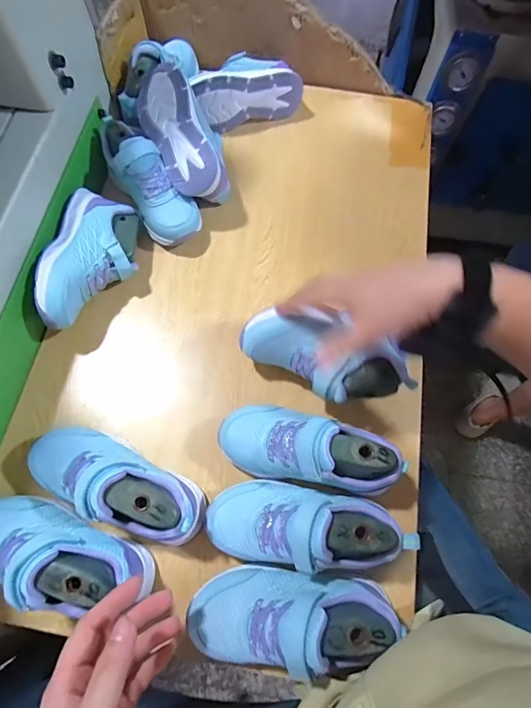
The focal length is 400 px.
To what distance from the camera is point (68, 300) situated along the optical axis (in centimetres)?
45.6

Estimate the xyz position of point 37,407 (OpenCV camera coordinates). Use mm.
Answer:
(-266, 62, 467)

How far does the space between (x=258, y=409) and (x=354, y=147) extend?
1.468 feet

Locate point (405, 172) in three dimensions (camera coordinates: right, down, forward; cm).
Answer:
(21.1, -27.4, 60.6)

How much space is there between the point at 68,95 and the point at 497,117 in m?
1.06

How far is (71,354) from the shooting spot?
0.49 metres

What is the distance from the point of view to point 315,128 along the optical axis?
0.64m

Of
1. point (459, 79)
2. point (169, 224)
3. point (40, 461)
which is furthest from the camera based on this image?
point (459, 79)

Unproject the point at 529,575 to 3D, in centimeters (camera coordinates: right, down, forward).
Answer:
(71.2, 59.9, 108.5)

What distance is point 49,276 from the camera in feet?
1.45

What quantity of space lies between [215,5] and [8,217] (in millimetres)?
464

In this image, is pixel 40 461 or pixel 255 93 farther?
pixel 255 93

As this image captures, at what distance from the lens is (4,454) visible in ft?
1.47

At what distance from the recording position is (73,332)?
1.645ft

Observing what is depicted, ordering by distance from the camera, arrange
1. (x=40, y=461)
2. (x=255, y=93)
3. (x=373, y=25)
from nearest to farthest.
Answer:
(x=40, y=461) → (x=255, y=93) → (x=373, y=25)

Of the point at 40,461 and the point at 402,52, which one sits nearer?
the point at 40,461

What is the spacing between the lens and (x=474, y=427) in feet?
3.95

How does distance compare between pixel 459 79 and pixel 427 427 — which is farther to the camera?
pixel 427 427

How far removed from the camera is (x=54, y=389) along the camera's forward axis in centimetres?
47.7

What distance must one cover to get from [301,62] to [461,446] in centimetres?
107.0

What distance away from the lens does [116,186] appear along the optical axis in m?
0.58

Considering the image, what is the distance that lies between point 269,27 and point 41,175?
1.398ft

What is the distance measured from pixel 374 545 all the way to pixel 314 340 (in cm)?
20.3
